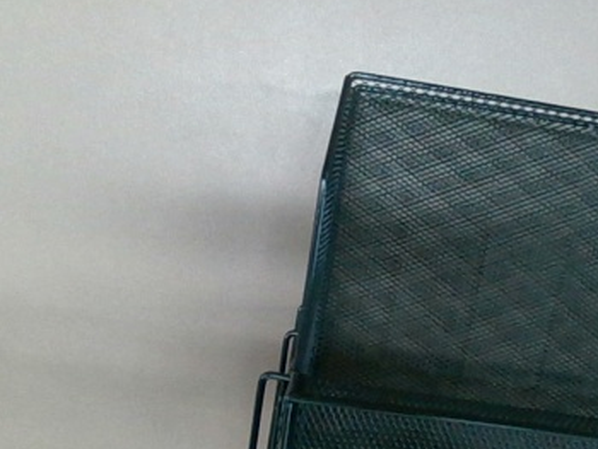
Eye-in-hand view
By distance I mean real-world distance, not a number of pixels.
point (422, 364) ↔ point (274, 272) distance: 10.9 centimetres
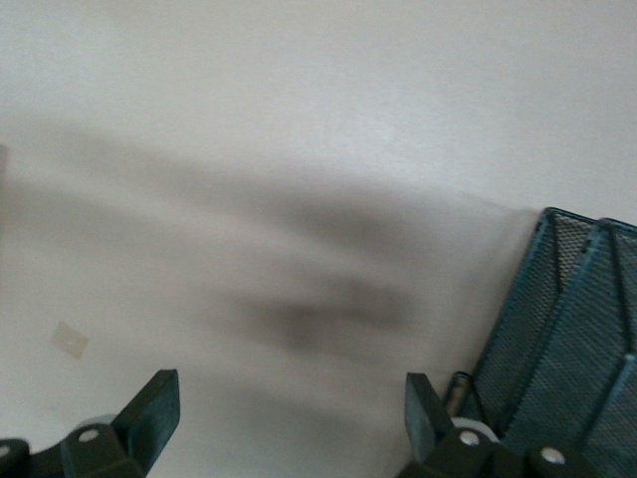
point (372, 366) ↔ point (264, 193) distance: 15.6 centimetres
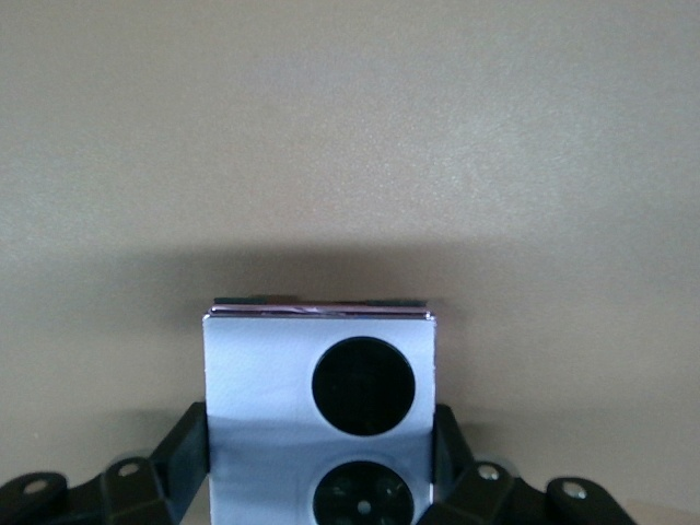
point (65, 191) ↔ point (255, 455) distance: 11.4 centimetres
